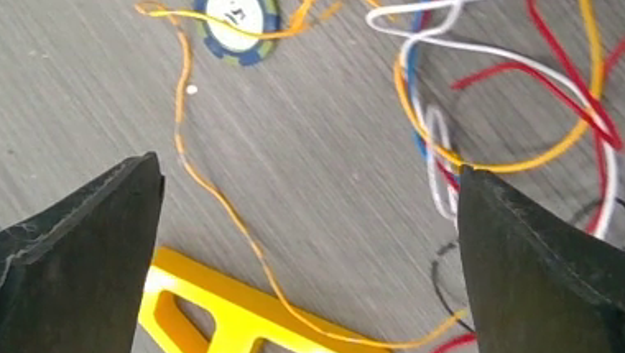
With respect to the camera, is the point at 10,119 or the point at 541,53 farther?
the point at 10,119

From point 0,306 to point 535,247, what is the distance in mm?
69

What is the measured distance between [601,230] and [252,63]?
0.464ft

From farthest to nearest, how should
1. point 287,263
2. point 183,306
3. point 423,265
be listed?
point 183,306
point 287,263
point 423,265

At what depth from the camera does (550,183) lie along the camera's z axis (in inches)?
9.40

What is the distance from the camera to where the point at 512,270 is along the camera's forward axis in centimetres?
11.2

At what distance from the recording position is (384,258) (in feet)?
0.942

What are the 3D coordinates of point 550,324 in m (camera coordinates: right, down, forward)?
(0.031, 0.019, 0.095)

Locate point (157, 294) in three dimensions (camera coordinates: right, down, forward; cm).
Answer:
(-7.4, 5.6, 34.9)

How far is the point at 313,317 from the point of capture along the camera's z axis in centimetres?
31.7

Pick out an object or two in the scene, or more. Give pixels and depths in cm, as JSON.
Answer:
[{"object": "blue-rimmed chip", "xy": [236, 15], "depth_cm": 27.4}]

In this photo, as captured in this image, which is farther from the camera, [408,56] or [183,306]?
[183,306]

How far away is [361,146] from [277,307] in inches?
3.57

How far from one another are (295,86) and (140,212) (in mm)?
147

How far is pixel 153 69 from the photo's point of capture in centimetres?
31.2

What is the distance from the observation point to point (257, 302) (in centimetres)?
32.3

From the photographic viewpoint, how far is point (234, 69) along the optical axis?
289 millimetres

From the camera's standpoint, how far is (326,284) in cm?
30.9
